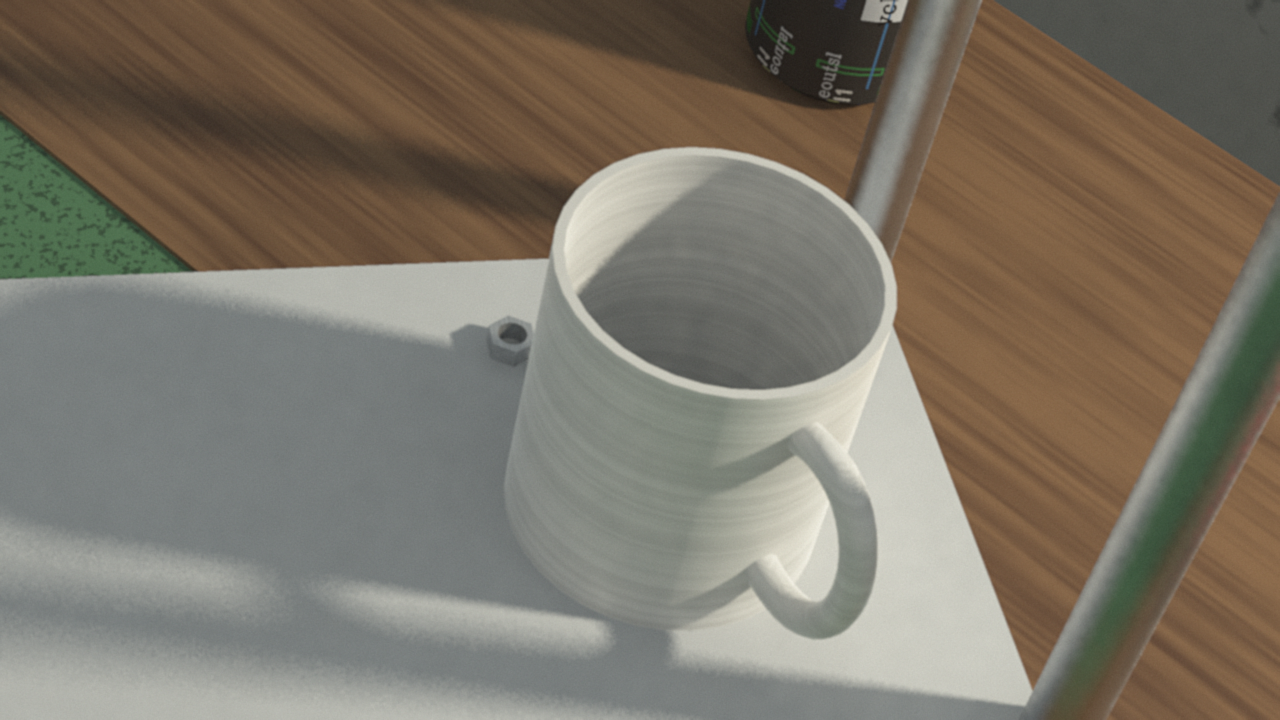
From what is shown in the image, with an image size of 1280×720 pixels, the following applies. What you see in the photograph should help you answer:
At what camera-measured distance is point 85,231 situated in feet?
2.486

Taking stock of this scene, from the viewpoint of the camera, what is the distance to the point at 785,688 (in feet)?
2.189

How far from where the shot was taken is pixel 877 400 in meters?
0.745

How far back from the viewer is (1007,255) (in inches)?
32.23

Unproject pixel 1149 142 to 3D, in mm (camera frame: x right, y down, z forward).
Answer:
(179, -76, 871)

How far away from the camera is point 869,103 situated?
2.788 ft

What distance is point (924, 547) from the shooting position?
70.9 cm

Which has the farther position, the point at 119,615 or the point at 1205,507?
the point at 119,615

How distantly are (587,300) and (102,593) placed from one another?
0.153m

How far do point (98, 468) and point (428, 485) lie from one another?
9.0 cm

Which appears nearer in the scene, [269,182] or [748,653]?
[748,653]

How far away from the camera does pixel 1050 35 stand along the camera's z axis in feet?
3.998

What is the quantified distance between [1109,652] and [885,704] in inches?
2.80

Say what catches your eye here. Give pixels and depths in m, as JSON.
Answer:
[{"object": "mug", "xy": [682, 457], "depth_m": 0.622}]

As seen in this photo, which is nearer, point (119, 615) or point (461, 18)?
point (119, 615)

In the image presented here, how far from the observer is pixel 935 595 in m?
0.698

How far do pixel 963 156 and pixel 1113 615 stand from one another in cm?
26.9

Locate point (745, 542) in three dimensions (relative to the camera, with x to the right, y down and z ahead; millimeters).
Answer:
(28, 48, 650)
